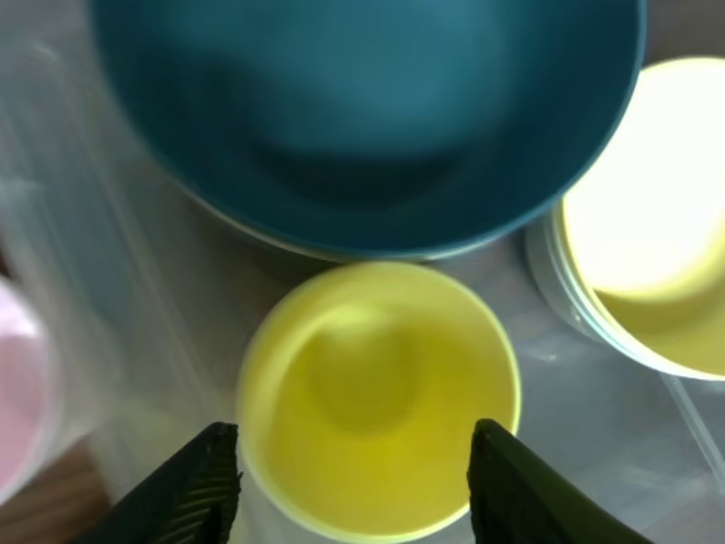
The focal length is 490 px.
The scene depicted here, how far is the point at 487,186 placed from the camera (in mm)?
181

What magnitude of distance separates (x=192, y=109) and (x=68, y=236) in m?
0.098

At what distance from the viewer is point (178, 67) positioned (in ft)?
0.552

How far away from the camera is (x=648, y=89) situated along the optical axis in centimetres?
20.1

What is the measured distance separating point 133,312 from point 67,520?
94mm

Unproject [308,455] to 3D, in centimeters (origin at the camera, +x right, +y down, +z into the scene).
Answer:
(-1.8, 6.2, 16.5)

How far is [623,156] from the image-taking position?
9.17 inches

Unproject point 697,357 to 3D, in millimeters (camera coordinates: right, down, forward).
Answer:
(145, 37, 217)

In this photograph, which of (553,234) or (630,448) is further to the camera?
(630,448)

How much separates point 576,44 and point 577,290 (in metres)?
0.089

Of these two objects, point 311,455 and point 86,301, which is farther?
point 86,301

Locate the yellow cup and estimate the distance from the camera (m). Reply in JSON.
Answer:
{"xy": [375, 395], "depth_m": 0.197}

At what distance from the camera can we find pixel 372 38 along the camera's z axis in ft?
0.669

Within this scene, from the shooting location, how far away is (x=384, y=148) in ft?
0.660

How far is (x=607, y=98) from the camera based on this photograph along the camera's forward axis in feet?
0.507

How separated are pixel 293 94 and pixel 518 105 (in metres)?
0.088

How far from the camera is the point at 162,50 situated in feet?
0.527
